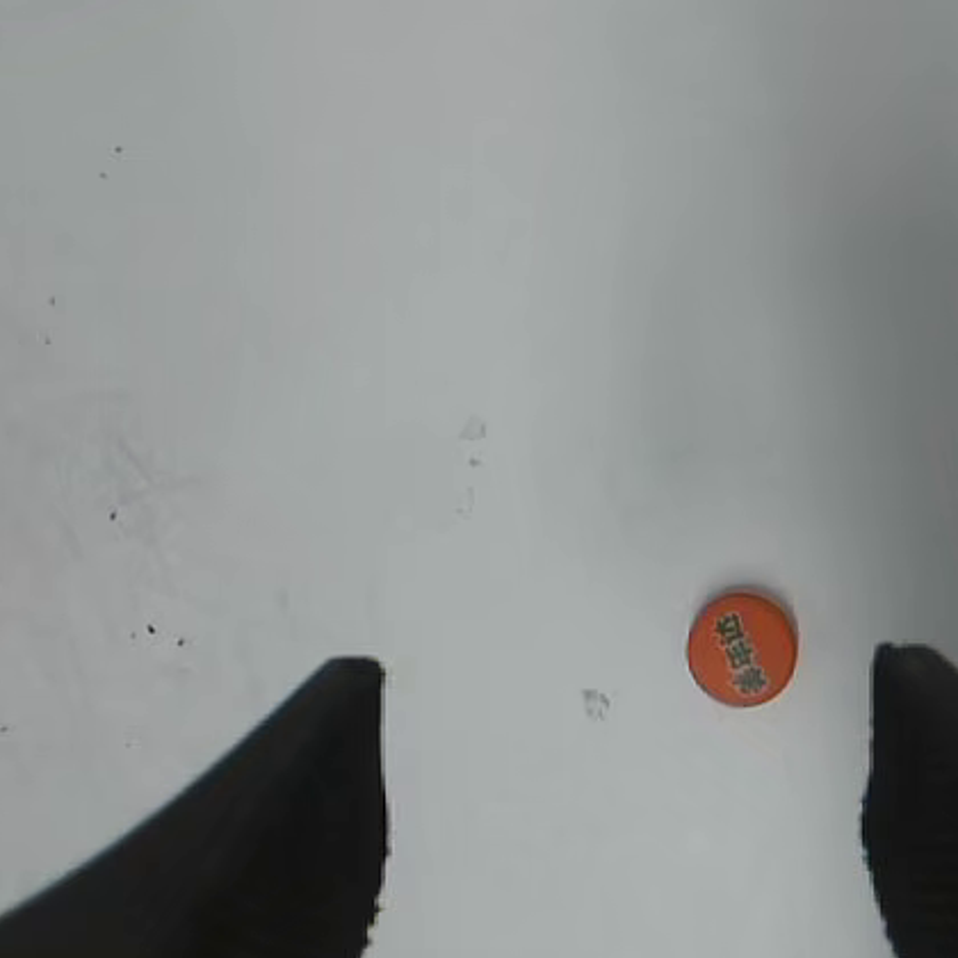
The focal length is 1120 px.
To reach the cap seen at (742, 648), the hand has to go right.
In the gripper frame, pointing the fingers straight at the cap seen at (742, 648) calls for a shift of 3 centimeters to the right and 8 centimeters down.
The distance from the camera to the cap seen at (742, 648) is 29 centimeters.
